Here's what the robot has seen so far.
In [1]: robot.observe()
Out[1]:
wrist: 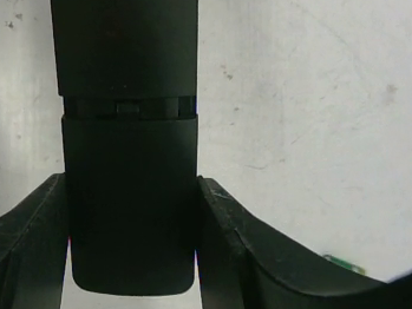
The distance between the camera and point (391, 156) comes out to 17 inches.
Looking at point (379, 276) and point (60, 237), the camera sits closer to point (60, 237).
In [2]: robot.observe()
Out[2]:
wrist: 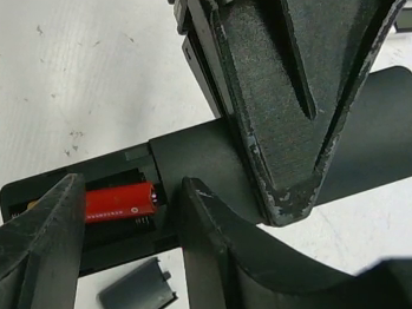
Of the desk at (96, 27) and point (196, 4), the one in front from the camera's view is point (196, 4).
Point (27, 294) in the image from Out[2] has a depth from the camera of 3 inches.
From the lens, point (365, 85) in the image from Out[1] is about 16 inches away.
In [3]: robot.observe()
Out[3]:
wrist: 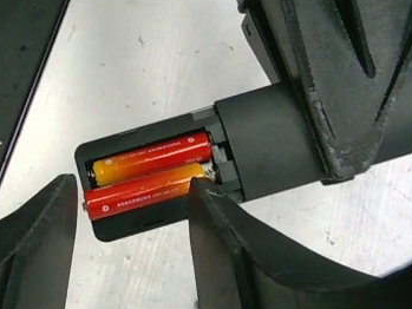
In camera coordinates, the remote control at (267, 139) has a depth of 7 inches.
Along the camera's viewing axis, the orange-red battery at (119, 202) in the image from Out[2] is 6 inches out.
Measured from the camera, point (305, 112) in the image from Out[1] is 15 inches away.
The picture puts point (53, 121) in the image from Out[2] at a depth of 14 inches.
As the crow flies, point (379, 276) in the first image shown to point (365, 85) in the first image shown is 6 inches.
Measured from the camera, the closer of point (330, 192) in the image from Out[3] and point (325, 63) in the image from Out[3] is point (325, 63) in the image from Out[3].
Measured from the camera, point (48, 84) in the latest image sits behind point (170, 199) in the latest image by 7 inches.
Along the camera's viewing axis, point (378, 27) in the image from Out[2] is 6 inches out.
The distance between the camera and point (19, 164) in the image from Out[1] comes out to 10 inches.
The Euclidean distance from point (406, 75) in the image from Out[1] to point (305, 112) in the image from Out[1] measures 5 inches.
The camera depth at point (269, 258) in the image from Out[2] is 3 inches.
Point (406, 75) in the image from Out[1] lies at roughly 17 inches from the camera.
